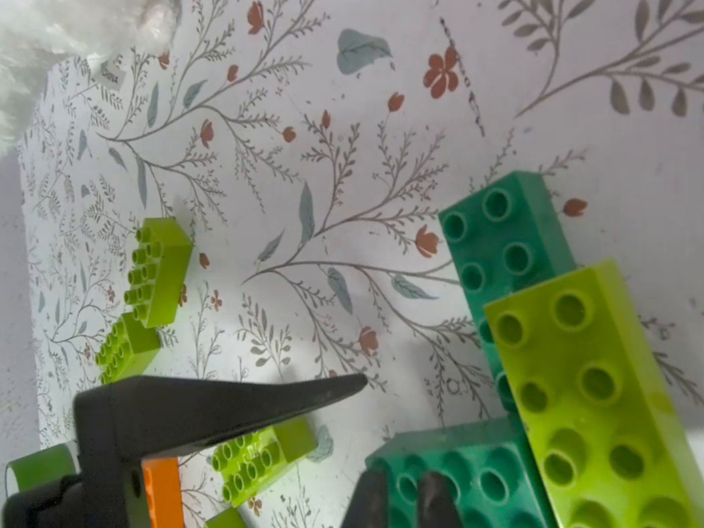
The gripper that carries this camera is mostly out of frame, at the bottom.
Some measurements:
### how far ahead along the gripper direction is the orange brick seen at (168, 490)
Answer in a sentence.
Along where the gripper points, the separation between its tips and the orange brick seen at (168, 490) is 5.9 in.

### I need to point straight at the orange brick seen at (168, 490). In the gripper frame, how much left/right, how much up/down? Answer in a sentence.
In the gripper frame, pointing the fingers straight at the orange brick seen at (168, 490) calls for a shift of 6.7 in left and 8.0 in down.

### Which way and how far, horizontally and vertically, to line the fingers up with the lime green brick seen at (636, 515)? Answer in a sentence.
Aiming the tool tip at the lime green brick seen at (636, 515) without moving forward requires 2.0 in right and 0.3 in down.

